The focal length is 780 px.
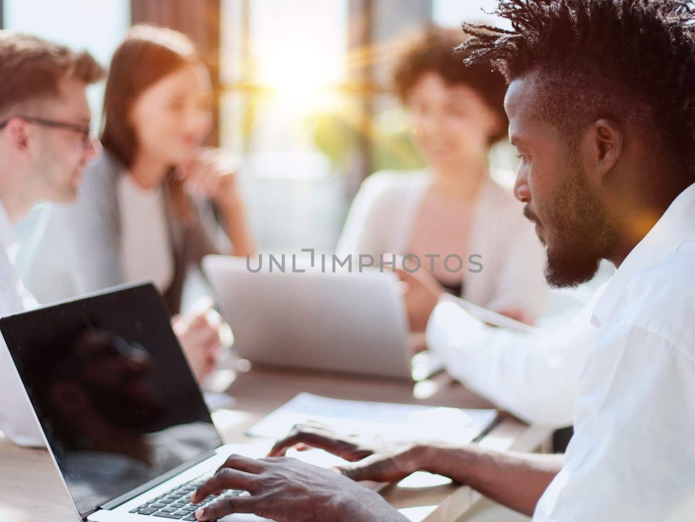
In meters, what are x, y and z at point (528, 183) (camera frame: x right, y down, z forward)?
(0.24, -0.10, 1.02)

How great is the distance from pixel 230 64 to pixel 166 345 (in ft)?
7.55

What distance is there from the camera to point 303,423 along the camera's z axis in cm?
124

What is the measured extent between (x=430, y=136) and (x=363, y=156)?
1.01 meters

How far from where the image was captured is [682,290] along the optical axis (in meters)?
0.76

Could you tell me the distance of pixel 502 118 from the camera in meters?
2.42

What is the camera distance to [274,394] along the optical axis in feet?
5.17

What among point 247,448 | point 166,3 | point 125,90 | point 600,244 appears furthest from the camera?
point 166,3

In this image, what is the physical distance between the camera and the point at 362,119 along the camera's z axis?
10.9ft

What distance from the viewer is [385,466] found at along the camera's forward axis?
111 cm

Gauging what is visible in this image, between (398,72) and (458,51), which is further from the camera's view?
(398,72)

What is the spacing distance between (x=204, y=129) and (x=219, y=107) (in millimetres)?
896

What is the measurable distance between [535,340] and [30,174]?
107cm

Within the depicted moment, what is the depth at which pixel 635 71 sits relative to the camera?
91 cm

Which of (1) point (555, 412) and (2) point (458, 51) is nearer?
(2) point (458, 51)

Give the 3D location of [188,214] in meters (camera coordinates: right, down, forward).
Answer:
(-0.51, -0.15, 2.48)

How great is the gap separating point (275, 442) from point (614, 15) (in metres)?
0.78

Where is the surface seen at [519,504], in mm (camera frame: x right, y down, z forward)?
(248, 350, 1118)

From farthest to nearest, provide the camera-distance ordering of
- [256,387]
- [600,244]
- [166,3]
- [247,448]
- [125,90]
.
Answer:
[166,3], [125,90], [256,387], [247,448], [600,244]

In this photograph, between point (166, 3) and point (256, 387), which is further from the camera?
point (166, 3)

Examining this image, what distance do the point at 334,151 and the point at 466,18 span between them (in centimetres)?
102

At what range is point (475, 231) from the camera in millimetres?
2397

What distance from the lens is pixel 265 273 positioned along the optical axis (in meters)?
1.66
